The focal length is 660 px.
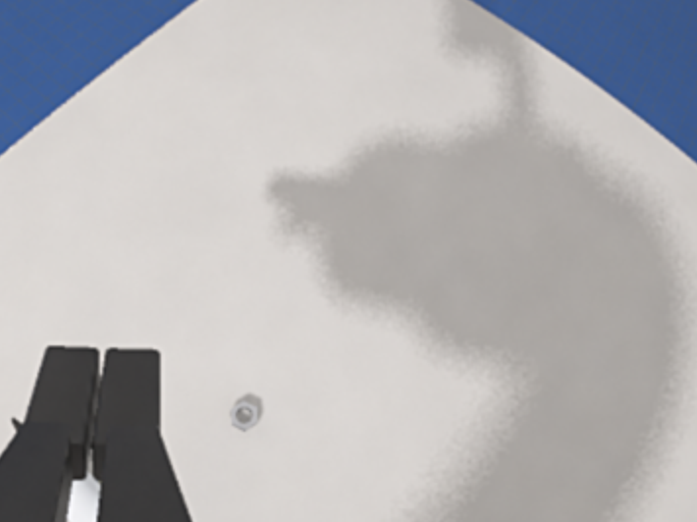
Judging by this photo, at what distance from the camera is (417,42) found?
1.114 feet

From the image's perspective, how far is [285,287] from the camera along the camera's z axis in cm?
27.0

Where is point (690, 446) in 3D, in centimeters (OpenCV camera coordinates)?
(16.0, 8.3, 27.2)

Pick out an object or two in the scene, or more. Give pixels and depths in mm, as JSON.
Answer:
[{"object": "nut", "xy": [244, 407], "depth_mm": 243}]

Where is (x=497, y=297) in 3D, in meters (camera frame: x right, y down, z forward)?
(0.065, 0.016, 0.285)

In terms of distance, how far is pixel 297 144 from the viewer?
0.300 metres

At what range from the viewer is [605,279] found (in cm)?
29.8

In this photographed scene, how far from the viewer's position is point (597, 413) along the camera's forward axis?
27.1cm

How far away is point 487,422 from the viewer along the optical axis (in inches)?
10.30

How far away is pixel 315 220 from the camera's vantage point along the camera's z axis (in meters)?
0.285

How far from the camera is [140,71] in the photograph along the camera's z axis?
0.304 metres
